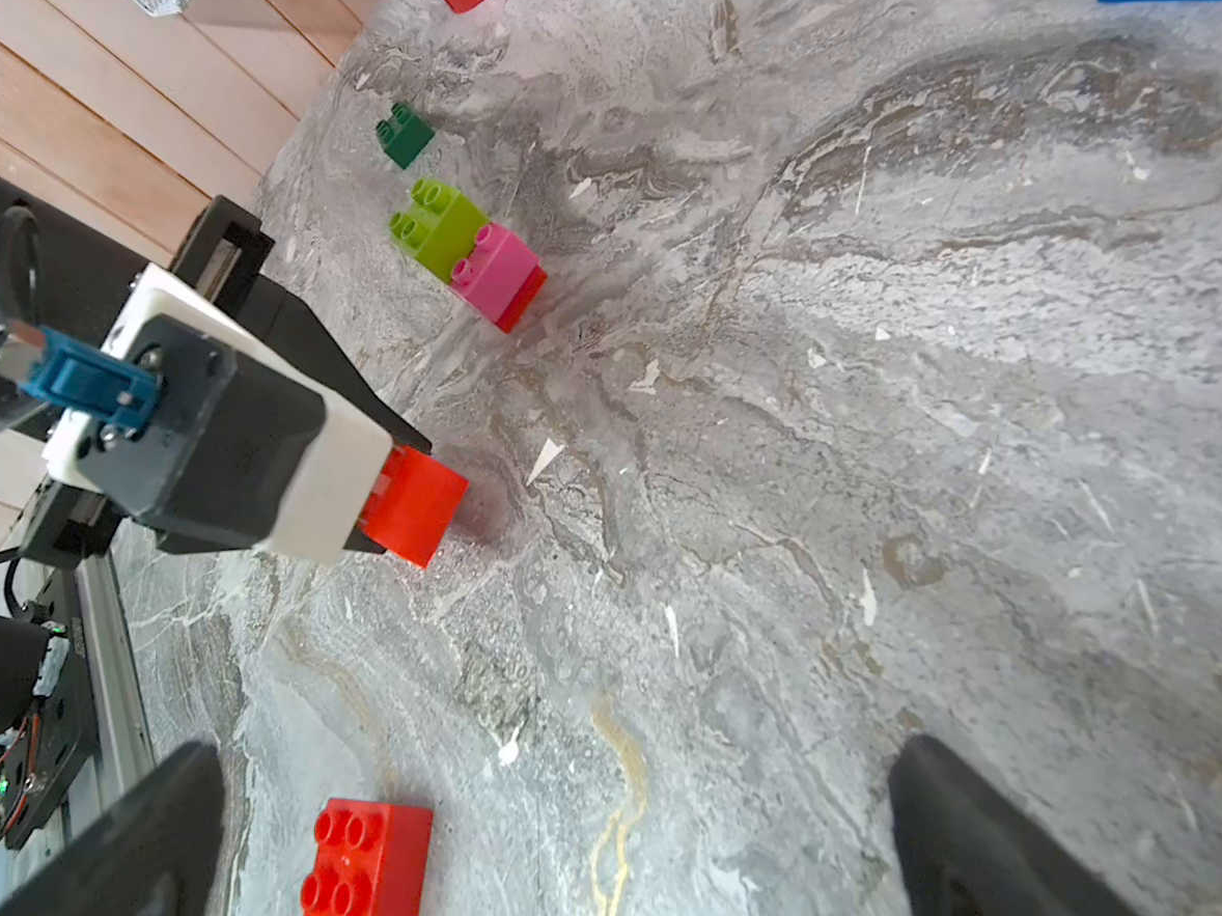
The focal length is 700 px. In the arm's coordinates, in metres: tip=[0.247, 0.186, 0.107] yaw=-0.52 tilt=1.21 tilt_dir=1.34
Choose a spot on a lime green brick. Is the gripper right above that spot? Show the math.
Lime green brick: pixel (438, 229)
Spot straight below the gripper: (831, 849)
Gap right in the image ≈ -0.096 m
Gap up in the image ≈ 0.203 m
Image right, in the arm's axes = (cos(yaw), sin(yaw)) = (cos(-0.52), sin(-0.52)) = (0.868, -0.497)
Image up, in the arm's axes = (-sin(yaw), cos(yaw)) = (0.497, 0.868)
Move = gap right · image right + gap up · image up = -0.096 · (0.868, -0.497) + 0.203 · (0.497, 0.868) = (0.018, 0.224) m
Goal = tip + move = (0.247, 0.186) + (0.018, 0.224) = (0.265, 0.410) m
Length of the move = √(0.018² + 0.224²) = 0.225 m
Lined up (within 0.02 m)? 0.225 ≥ 0.02, so no
